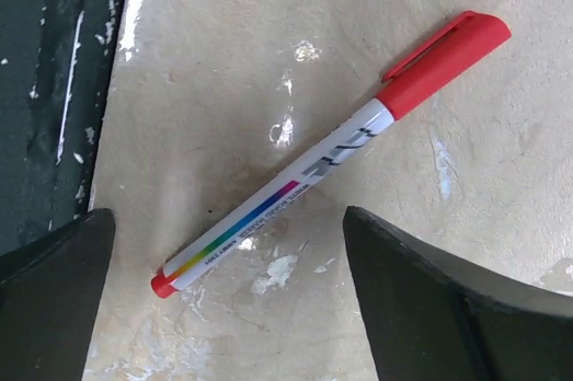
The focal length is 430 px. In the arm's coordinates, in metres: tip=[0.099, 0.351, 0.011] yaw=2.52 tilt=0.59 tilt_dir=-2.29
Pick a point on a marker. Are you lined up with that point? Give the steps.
Marker: at (471, 36)
Spot straight below the gripper: (227, 216)
Offset right in the picture ≈ 0.073 m
Offset up in the picture ≈ 0.060 m
Picture right, in the arm's axes = (cos(yaw), sin(yaw)) = (cos(2.52), sin(2.52)) = (-0.813, 0.582)
Picture up, in the arm's axes = (-sin(yaw), cos(yaw)) = (-0.582, -0.813)
Move = offset right · picture right + offset up · picture up = 0.073 · (-0.813, 0.582) + 0.060 · (-0.582, -0.813) = (-0.094, -0.006) m
New position = tip + move = (0.099, 0.351) + (-0.094, -0.006) = (0.005, 0.345) m
Length of the move = √((-0.094)² + (-0.006)²) = 0.094 m
Lined up (within 0.02 m)? 0.094 ≥ 0.02, so no
